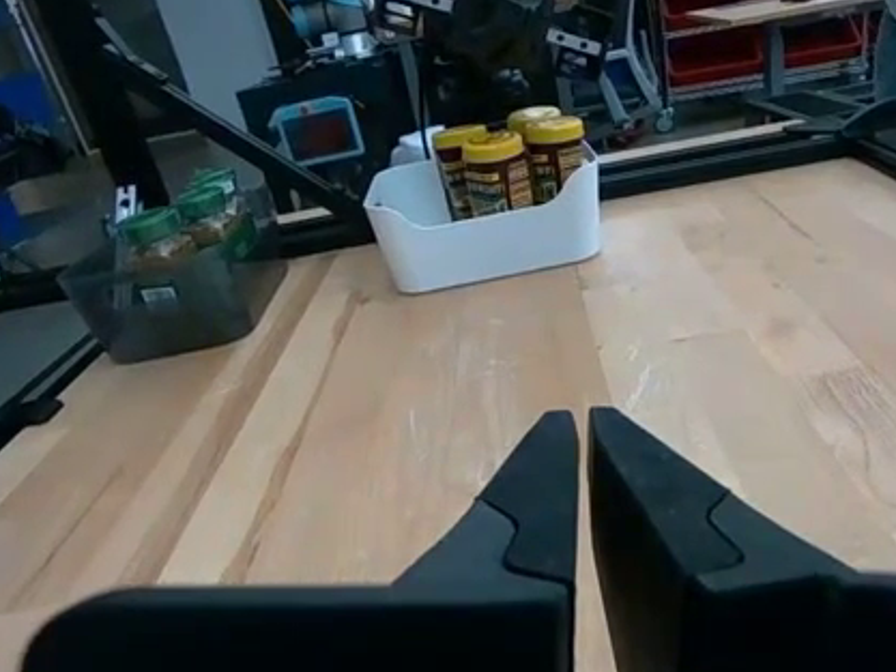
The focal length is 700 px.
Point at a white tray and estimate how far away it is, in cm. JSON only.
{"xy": [441, 252], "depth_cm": 57.0}
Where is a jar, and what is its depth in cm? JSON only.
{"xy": [497, 157], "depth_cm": 54.6}
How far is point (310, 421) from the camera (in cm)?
43.7
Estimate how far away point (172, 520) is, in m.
0.372
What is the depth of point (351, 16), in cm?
246.2
